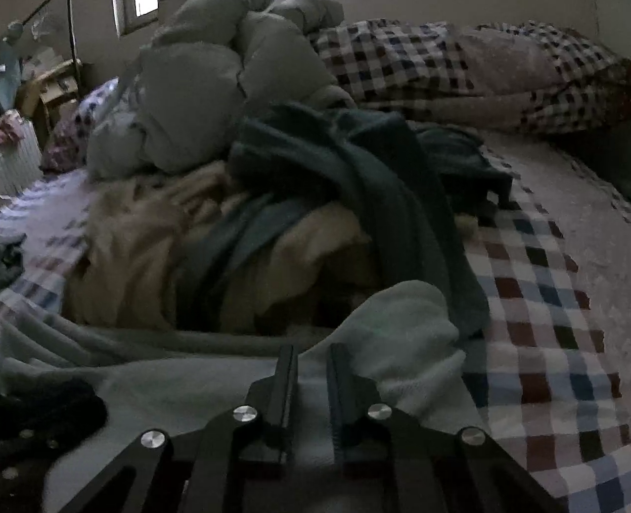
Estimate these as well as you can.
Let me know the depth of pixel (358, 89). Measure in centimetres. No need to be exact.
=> 58
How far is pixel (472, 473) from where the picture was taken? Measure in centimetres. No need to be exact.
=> 5
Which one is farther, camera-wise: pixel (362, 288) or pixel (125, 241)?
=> pixel (362, 288)
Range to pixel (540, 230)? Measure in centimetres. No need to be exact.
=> 28
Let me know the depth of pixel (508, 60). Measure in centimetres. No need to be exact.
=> 48
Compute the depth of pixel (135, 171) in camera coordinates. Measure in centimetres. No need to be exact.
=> 46
